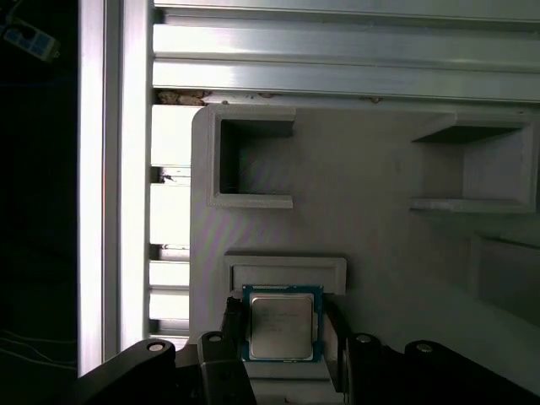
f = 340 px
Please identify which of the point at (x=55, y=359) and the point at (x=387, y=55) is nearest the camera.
I'd say the point at (x=387, y=55).
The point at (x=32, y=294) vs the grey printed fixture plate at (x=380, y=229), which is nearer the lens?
The grey printed fixture plate at (x=380, y=229) is nearer.
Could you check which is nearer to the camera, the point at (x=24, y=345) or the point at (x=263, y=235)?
Looks like the point at (x=263, y=235).
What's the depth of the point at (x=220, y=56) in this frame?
6.7 inches or so.
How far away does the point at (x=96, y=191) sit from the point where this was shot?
The point at (x=96, y=191) sits about 6.7 inches away.
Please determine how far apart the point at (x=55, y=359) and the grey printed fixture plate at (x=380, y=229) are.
Close to 48.2 inches.
